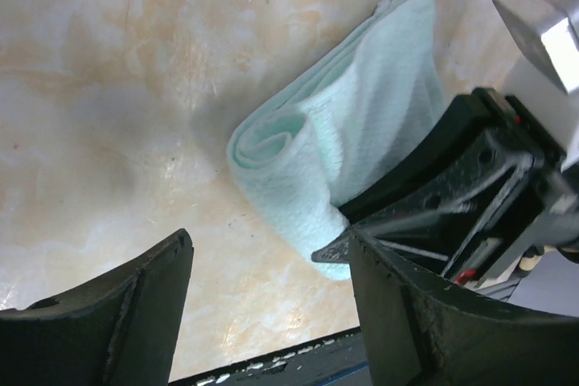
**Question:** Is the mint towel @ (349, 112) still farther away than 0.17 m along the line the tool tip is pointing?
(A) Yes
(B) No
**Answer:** B

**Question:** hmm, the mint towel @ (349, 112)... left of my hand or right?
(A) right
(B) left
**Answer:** A

